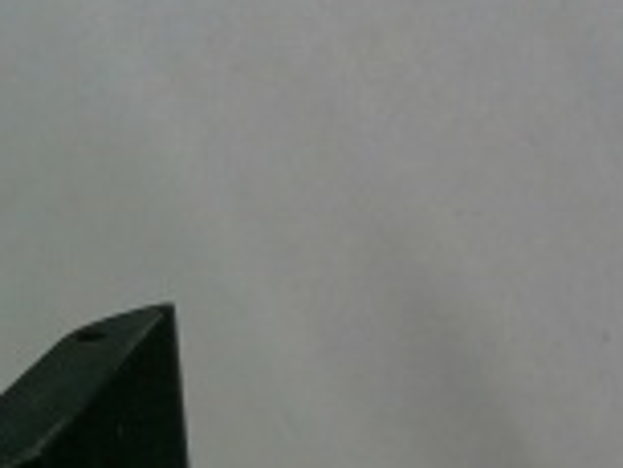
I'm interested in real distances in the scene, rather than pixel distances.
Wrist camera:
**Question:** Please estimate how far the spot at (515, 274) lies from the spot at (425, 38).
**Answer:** 5.6 cm

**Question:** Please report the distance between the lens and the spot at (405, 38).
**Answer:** 19.9 cm

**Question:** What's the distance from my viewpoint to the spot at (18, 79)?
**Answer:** 20.8 cm

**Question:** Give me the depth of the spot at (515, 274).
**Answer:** 19.0 cm

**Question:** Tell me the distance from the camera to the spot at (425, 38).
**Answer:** 19.9 cm

